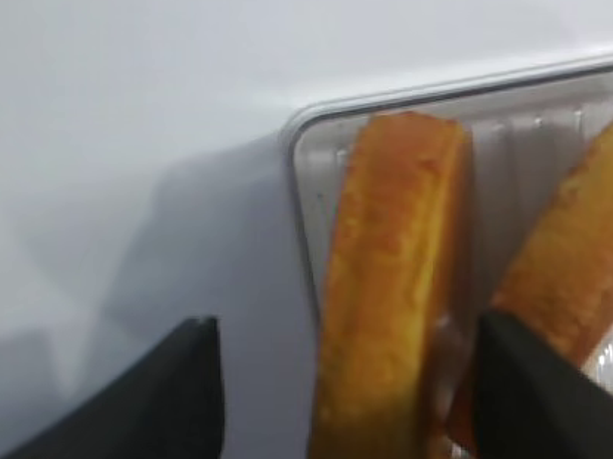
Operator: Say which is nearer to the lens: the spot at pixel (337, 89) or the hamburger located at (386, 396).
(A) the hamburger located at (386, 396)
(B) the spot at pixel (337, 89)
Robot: (A) the hamburger located at (386, 396)
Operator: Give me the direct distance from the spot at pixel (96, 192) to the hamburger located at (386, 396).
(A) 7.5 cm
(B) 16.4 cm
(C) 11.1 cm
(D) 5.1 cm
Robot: (C) 11.1 cm
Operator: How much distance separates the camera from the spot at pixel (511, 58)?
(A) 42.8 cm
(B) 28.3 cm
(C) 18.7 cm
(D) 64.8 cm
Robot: (C) 18.7 cm
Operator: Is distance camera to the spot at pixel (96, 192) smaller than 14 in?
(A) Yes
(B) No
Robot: (A) Yes
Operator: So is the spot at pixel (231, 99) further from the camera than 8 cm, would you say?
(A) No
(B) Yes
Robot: (B) Yes
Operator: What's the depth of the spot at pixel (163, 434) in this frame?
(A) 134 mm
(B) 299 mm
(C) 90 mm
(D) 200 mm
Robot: (C) 90 mm
